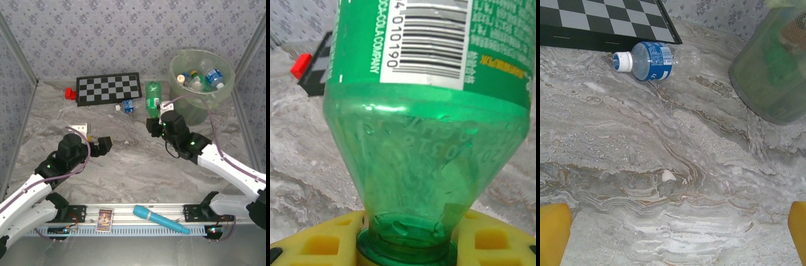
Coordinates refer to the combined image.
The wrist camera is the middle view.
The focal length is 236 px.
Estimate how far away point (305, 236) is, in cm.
6.9
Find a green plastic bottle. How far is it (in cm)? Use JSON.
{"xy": [432, 131], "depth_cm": 5.8}
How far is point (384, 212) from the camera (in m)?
0.070
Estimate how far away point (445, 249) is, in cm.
7.0
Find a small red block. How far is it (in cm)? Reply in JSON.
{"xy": [301, 63], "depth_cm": 56.0}
